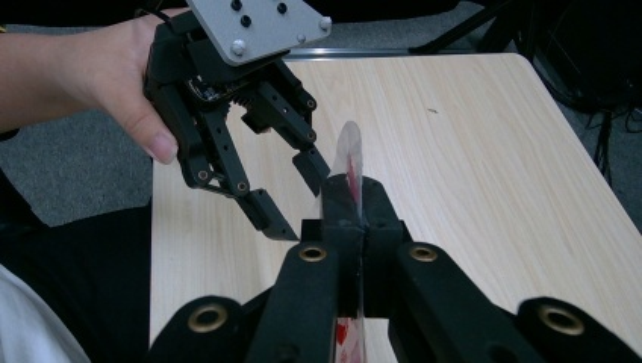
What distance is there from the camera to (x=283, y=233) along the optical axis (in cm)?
20.5

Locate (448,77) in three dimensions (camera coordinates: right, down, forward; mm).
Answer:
(199, -160, 508)

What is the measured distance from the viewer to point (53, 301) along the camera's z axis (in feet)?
1.159

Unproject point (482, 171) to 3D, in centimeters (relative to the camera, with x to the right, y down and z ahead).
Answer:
(21.5, -1.3, 43.6)

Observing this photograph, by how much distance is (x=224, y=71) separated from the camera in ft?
0.518

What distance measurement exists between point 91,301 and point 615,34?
161.2 cm

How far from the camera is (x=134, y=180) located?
1.010 metres

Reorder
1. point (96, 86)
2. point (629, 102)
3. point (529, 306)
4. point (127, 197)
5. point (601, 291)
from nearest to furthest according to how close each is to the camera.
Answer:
point (529, 306)
point (96, 86)
point (601, 291)
point (127, 197)
point (629, 102)

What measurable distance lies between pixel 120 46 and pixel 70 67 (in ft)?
0.118

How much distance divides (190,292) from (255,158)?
0.549ft

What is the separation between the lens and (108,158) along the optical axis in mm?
1032

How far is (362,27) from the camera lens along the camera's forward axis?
1432 millimetres

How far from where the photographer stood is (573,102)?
134.7cm

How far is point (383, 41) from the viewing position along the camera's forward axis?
141.8 centimetres

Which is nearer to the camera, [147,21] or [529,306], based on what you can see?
[529,306]

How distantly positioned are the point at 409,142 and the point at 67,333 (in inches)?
17.82

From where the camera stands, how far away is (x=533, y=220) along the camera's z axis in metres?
0.413

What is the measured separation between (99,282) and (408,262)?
42.8 centimetres

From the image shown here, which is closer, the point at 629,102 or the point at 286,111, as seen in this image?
the point at 286,111

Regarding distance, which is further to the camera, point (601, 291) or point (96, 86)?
point (601, 291)

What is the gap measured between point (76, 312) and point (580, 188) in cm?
64.3

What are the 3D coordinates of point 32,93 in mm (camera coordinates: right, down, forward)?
(-197, -60, 223)

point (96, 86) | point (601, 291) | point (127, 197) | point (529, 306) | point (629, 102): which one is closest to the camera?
point (529, 306)
